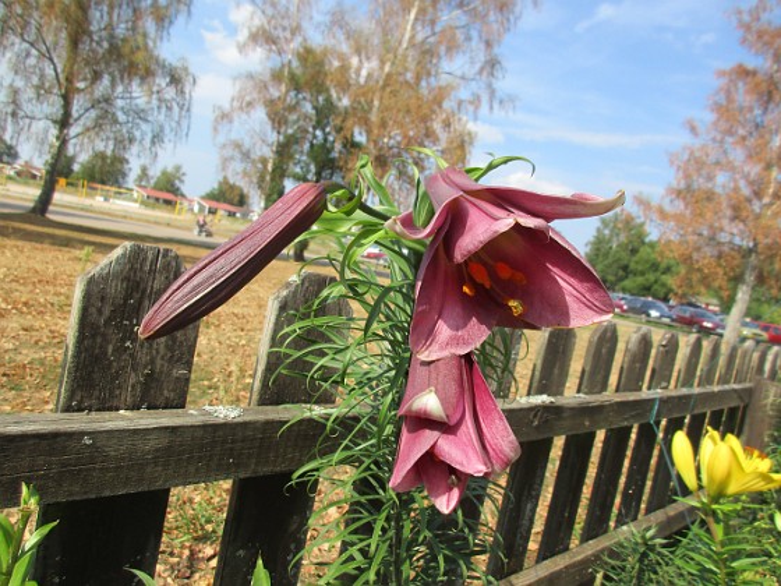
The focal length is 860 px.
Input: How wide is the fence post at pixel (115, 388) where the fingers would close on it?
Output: I'd say 11.6 cm.
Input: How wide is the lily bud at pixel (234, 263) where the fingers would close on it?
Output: I'd say 2.7 cm.
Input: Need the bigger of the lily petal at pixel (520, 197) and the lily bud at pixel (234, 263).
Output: Larger one: the lily bud.
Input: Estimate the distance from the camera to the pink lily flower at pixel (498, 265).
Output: It's roughly 55.8 cm from the lens.
